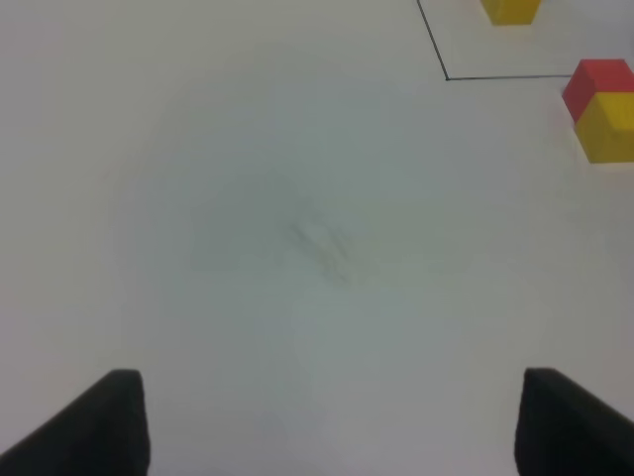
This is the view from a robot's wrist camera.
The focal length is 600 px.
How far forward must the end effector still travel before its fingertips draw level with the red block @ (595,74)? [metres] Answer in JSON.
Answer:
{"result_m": 0.348}
